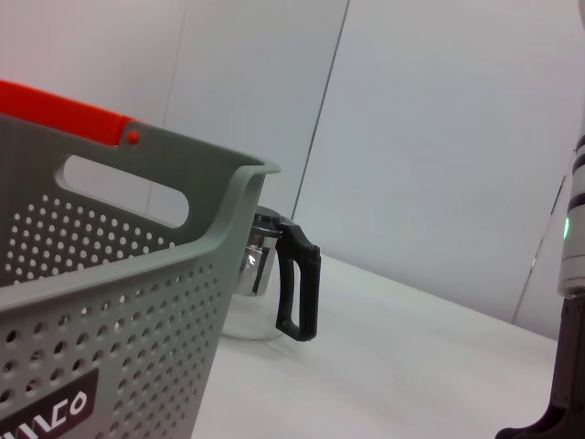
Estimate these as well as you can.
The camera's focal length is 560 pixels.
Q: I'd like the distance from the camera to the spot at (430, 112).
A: roughly 869 mm
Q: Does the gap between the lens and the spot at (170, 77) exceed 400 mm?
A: yes
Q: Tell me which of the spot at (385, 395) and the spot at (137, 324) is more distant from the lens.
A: the spot at (385, 395)
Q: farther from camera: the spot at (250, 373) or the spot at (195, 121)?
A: the spot at (195, 121)
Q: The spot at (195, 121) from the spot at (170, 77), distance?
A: roughly 83 mm
